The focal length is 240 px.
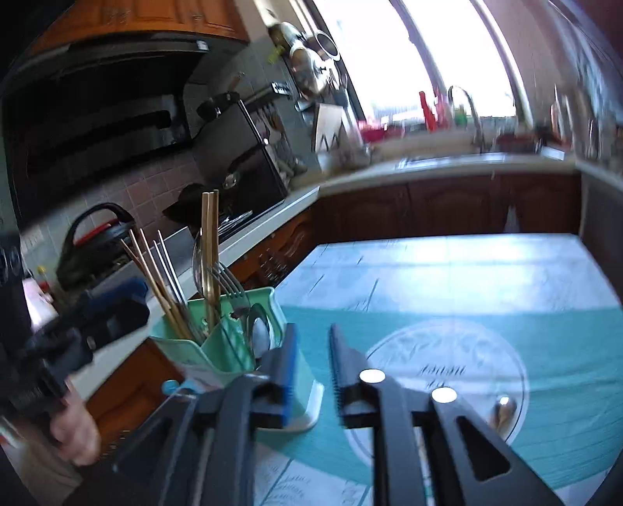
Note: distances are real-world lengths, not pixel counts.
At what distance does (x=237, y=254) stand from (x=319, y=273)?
0.237 m

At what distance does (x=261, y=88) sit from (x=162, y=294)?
1137mm

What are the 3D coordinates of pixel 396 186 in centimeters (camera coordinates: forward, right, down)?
(80.2, 30.9, -29.5)

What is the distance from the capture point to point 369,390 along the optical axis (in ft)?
0.233

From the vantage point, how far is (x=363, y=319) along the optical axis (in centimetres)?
33.5

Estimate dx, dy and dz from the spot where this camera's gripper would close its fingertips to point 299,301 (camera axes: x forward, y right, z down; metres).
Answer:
(0.305, -0.024, 0.026)

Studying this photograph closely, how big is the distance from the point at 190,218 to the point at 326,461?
802 millimetres

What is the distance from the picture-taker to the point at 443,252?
423mm

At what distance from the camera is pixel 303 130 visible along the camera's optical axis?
99.7 cm

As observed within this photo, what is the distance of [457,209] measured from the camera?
0.734 meters

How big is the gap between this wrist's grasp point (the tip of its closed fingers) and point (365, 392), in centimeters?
6.0

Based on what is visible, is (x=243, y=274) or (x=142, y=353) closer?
(x=142, y=353)

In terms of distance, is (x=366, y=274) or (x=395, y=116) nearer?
(x=366, y=274)

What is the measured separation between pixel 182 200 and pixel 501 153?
127.3cm

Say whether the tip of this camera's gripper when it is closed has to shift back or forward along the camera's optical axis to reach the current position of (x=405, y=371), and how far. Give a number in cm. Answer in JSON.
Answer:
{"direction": "forward", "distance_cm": 10.5}

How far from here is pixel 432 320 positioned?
11.24 inches

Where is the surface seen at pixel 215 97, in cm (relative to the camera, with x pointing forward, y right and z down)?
(85.6, -45.9, -80.5)

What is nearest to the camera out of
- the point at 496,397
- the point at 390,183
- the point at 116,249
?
the point at 496,397

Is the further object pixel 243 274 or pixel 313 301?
pixel 243 274

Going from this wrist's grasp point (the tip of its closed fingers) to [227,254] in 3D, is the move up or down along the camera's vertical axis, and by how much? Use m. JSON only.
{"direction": "up", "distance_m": 0.067}

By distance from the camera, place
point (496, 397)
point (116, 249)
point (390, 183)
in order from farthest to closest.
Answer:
point (390, 183) > point (116, 249) > point (496, 397)

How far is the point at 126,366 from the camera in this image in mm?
341

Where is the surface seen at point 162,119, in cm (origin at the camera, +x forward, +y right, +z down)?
(76.5, -67.8, -66.5)

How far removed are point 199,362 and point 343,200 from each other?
85.6cm

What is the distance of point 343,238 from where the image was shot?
1.004 m

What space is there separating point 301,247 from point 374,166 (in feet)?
1.910

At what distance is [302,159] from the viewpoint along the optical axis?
1082 millimetres
